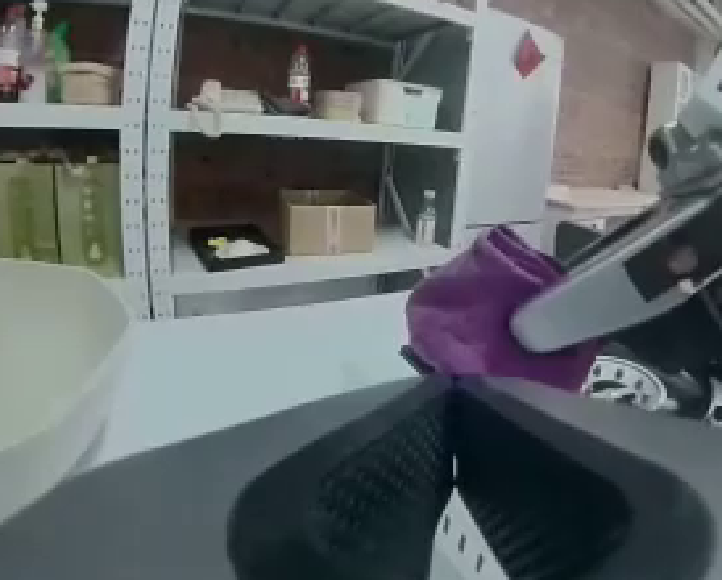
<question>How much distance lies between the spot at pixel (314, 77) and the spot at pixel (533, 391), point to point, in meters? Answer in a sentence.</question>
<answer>Measured in 3D, the distance from the spot at pixel (314, 77) to the spot at pixel (533, 391) is 1.763 m.</answer>
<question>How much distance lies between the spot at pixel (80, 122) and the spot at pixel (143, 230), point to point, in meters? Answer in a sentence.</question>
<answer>Measured in 3D, the distance from the spot at pixel (80, 122) to the spot at pixel (143, 230) is 0.299 m.</answer>
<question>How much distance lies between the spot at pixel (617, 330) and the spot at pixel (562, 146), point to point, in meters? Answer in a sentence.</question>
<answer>Measured in 3D, the distance from the spot at pixel (617, 330) to the spot at pixel (562, 146) is 2.826 m.</answer>
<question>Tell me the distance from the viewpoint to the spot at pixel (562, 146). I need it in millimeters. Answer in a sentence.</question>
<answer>The estimated depth of the spot at pixel (562, 146) from the camera is 2440 mm.</answer>
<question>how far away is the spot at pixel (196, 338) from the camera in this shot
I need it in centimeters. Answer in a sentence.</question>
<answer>The camera is separated from the spot at pixel (196, 338) by 44.9 cm.</answer>
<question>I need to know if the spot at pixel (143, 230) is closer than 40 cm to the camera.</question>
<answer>No.</answer>
